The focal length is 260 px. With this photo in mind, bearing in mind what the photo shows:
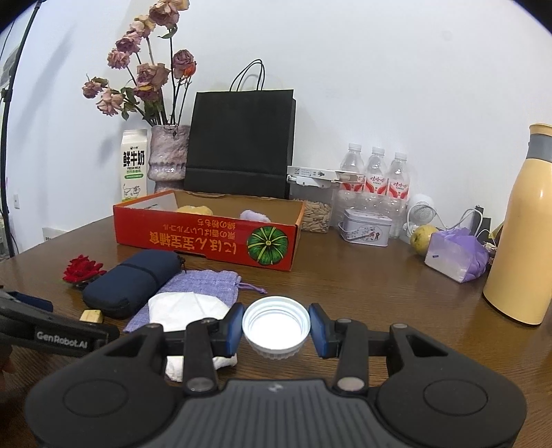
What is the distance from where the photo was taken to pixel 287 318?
13.3 centimetres

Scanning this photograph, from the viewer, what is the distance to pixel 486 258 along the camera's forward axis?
408 millimetres

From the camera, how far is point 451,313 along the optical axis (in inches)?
11.47

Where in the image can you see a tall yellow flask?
(520, 234)

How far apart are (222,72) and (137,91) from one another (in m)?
0.266

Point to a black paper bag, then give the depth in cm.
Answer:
[239, 141], 55.8 cm

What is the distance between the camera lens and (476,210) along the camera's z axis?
58.8 centimetres

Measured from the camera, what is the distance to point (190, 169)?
597mm

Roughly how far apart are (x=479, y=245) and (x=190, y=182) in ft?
2.267

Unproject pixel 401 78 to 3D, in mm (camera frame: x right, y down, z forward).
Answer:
(341, -468, 528)

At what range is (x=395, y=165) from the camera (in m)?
0.594

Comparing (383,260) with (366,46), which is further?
(366,46)

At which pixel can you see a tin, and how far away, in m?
[365, 228], 0.542 m

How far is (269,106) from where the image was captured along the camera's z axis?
516 mm

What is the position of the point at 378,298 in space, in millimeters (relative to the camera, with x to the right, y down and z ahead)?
(138, 68, 325)

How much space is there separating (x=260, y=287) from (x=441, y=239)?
0.355 m

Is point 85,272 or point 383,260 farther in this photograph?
point 383,260

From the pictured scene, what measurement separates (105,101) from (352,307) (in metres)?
0.685

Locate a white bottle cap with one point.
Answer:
(275, 326)

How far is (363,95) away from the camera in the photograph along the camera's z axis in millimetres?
569

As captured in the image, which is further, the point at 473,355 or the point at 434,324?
the point at 434,324
